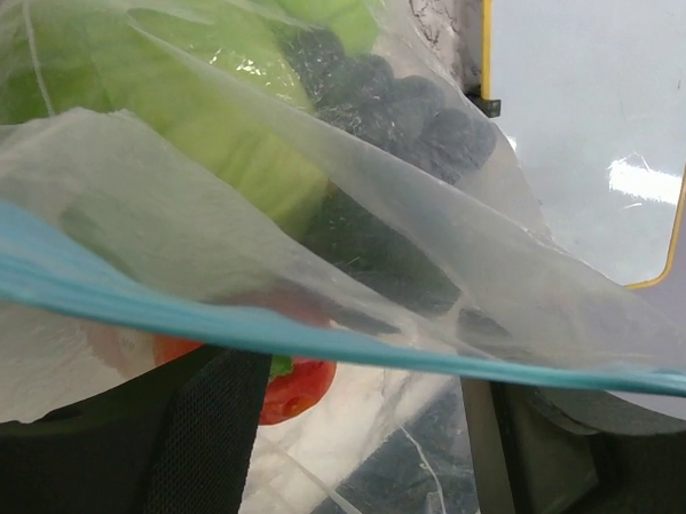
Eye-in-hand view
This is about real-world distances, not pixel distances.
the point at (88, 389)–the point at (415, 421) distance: 324 mm
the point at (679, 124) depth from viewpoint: 415 mm
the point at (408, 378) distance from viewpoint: 439 mm
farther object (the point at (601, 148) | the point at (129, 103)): the point at (601, 148)
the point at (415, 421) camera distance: 463 mm
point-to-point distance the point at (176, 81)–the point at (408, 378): 358 mm
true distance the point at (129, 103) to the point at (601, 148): 411 mm
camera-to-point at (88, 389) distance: 206 mm
